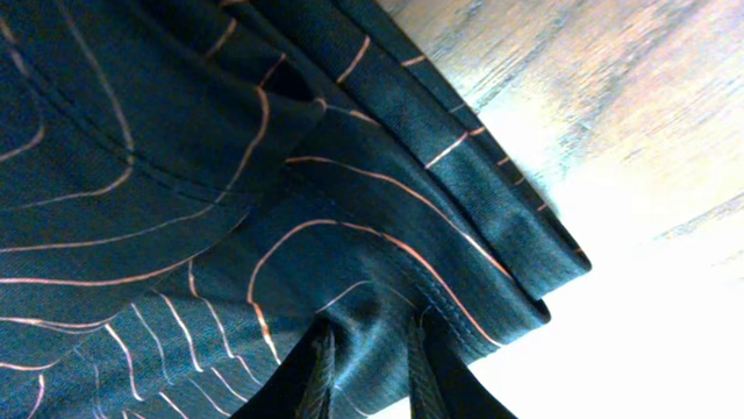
<question>State the distance between the gripper fingertips and the fabric at (262, 185). No need to be exact.</question>
<answer>50 mm</answer>
